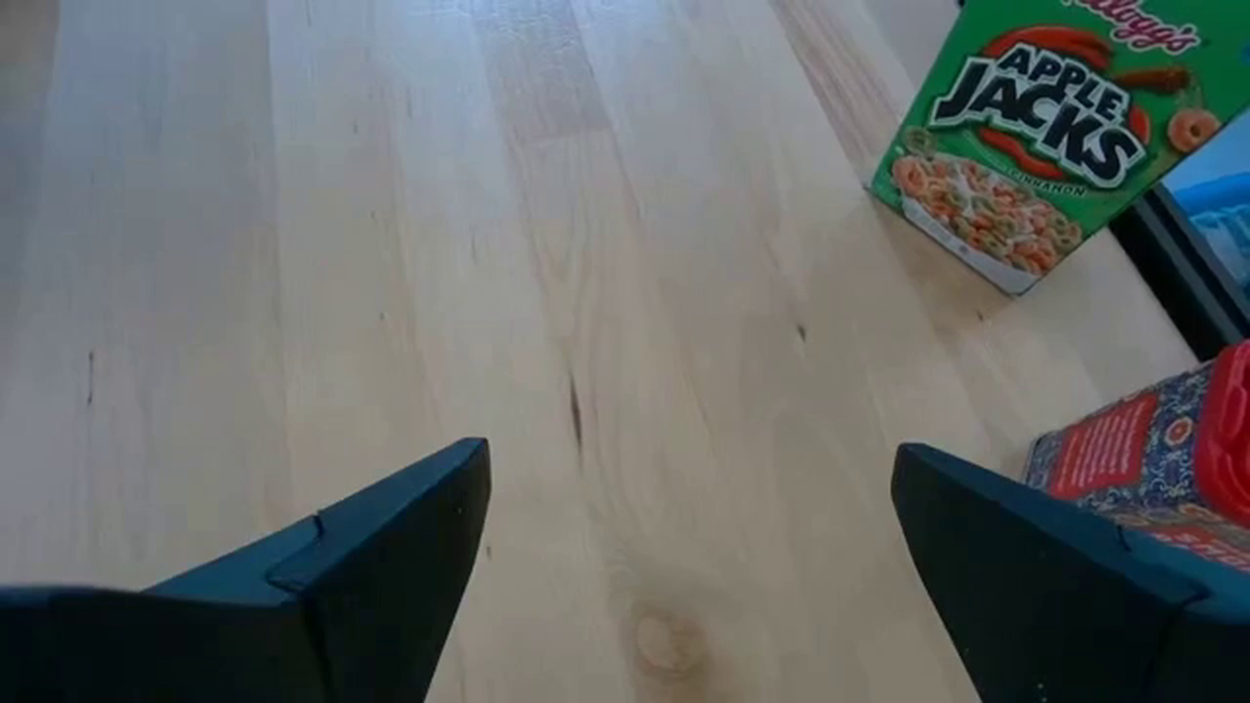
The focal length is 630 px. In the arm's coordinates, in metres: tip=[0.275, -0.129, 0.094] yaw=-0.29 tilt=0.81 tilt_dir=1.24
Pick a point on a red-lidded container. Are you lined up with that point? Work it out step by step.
Red-lidded container: at (1147, 461)
Going straight down, the gripper lands at: (653, 561)
Offset right in the image ≈ 0.121 m
Offset up in the image ≈ 0.014 m
Image right, in the arm's axes = (cos(yaw), sin(yaw)) = (cos(-0.29), sin(-0.29)) = (0.958, -0.286)
Image up, in the arm's axes = (-sin(yaw), cos(yaw)) = (0.286, 0.958)
Move = offset right · image right + offset up · image up = 0.121 · (0.958, -0.286) + 0.014 · (0.286, 0.958) = (0.120, -0.021) m
New position = tip + move = (0.275, -0.129) + (0.120, -0.021) = (0.395, -0.150) m
Length of the move = √(0.120² + (-0.021)²) = 0.122 m
Lined up (within 0.02 m)? 0.122 ≥ 0.02, so no
